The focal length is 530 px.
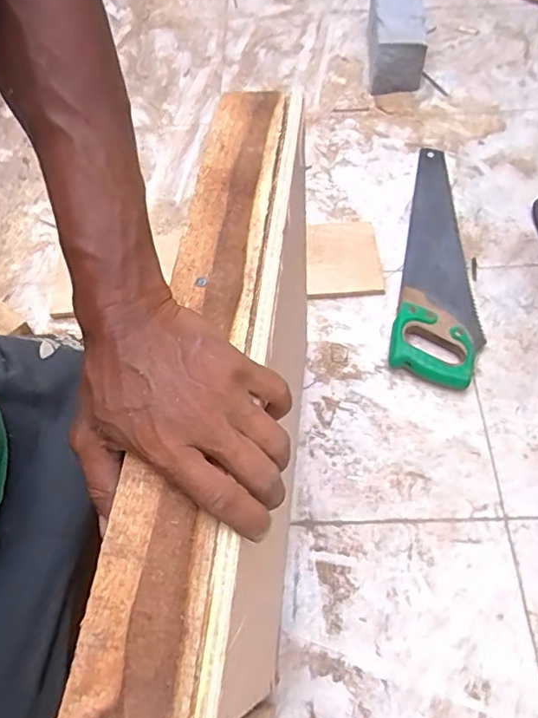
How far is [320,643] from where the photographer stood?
0.61 metres

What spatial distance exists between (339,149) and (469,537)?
75.0cm

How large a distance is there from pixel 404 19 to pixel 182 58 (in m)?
0.52

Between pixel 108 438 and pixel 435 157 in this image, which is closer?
pixel 108 438

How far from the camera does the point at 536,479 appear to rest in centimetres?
69.4

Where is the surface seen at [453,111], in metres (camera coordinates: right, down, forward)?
(0.382, -0.512, 1.081)

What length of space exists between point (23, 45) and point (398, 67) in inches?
39.14

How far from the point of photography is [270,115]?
0.44 m

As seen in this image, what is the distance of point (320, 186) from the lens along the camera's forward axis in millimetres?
978

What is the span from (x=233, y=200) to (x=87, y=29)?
145mm

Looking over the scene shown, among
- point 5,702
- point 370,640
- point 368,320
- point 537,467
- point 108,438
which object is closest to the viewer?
point 108,438

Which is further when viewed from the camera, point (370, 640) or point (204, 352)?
point (370, 640)

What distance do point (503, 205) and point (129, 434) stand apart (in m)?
0.87

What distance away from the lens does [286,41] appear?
1305 mm

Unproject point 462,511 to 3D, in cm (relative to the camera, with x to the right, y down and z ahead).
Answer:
(24.7, 19.3, 67.7)

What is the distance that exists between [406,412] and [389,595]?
24.1 centimetres

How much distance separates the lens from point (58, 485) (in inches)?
19.36

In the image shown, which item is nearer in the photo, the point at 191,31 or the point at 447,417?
the point at 447,417

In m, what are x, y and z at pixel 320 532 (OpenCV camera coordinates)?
(0.065, 0.217, 0.669)

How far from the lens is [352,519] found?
67.6 cm

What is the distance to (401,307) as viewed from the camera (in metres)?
0.80

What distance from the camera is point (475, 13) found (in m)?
1.26

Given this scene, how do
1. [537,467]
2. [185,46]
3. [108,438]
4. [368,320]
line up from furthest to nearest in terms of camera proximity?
1. [185,46]
2. [368,320]
3. [537,467]
4. [108,438]
